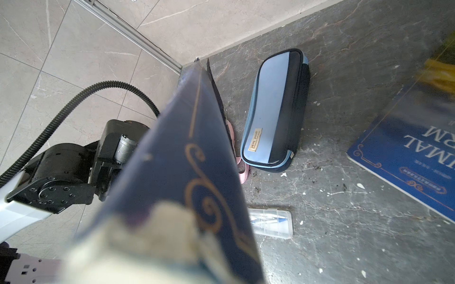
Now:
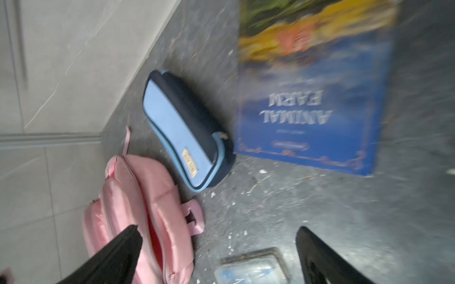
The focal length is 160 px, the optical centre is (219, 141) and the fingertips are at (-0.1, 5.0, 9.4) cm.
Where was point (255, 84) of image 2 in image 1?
[418, 109]
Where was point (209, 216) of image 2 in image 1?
[267, 189]
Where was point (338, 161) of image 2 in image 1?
out of view
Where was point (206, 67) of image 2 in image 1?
[353, 66]
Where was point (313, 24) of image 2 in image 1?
out of view
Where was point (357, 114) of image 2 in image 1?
out of view
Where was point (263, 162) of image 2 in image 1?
[369, 178]
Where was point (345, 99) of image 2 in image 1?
out of view
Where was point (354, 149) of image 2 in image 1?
out of view
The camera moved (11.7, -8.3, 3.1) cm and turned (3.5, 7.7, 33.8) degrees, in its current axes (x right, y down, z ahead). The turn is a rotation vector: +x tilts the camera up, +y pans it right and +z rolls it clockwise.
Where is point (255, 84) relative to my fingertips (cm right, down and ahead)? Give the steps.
In image 1: (418, 109)
Lens distortion: small
Without the rotation = (418, 109) rotated by (-3.5, -7.7, -33.8) degrees = (329, 38)
Shift in x = 329 - 255 = 74 px
Pixels from centre = 329 - 219 = 110 px
Depth = (focal length · move right - pixels from centre · move ahead) / shift = (160 · 11.7 - 110 · 3.1) / 74 = (1872 - 341) / 74 = 1531 / 74 = 20.7 cm
Right of the camera ≈ 4.7 cm
Down from the camera ≈ -6.9 cm
From the fingertips = (right, down, depth) - fingertips = (4.7, -6.9, 20.7) - (-0.1, 5.0, 9.4) = (4.8, -11.9, 11.3) cm
Between the fingers? no
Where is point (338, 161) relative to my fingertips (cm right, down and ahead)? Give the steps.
In image 1: out of view, so can't triangulate
Depth by eye ≈ 16.1 cm
Right of the camera ≈ 12.1 cm
Down from the camera ≈ 1.9 cm
From the fingertips = (right, down, depth) - fingertips = (12.1, 1.9, 16.1) - (-0.1, 5.0, 9.4) = (12.2, -3.1, 6.7) cm
Between the fingers? no
